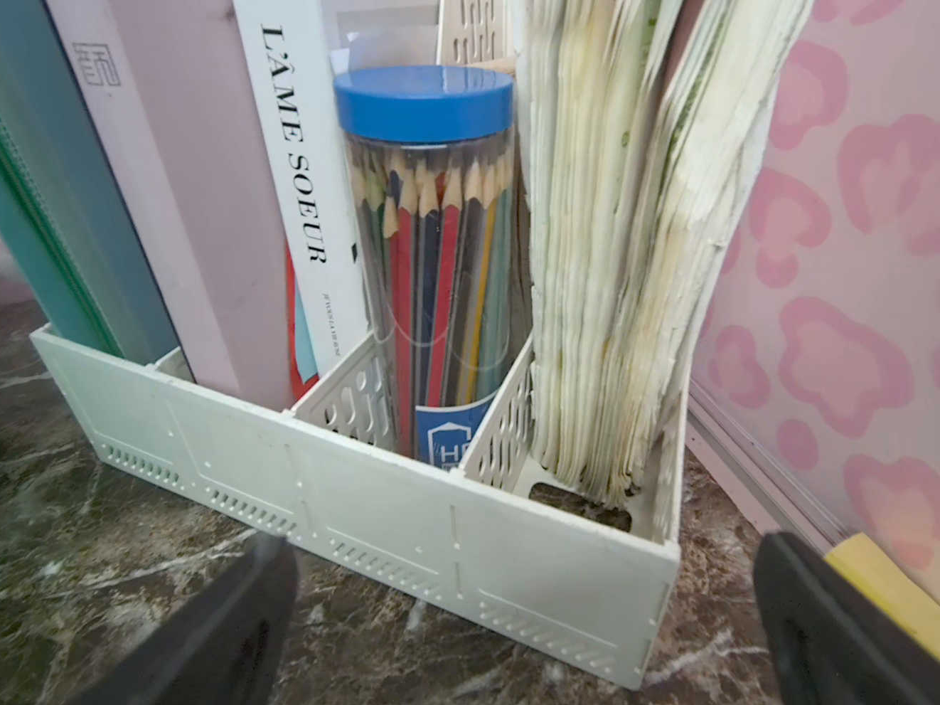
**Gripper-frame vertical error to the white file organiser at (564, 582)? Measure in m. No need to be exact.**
down by 0.09 metres

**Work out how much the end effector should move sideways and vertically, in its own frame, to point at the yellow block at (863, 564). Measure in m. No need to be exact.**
right by 0.19 metres; down by 0.16 metres

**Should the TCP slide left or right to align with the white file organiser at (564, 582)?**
right

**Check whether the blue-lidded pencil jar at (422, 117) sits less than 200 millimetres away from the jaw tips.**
yes

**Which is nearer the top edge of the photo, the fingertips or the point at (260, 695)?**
the fingertips

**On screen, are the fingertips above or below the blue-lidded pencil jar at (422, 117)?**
below

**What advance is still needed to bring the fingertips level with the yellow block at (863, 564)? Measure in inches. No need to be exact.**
4 inches

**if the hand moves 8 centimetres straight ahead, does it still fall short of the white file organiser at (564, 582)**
no

